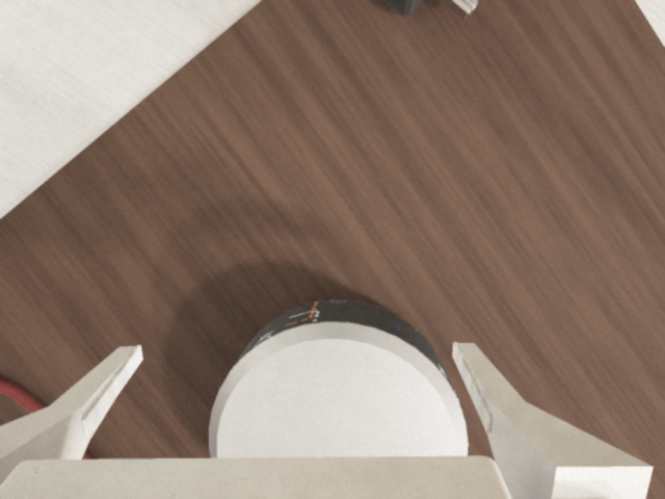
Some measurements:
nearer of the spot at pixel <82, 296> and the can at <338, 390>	can at <338, 390>
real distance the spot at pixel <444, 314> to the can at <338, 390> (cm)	5.3
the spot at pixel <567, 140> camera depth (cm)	16.9
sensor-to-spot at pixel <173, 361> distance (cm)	19.2
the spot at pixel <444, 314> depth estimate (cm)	18.1
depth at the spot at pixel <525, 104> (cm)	16.8
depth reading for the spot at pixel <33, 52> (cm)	17.8
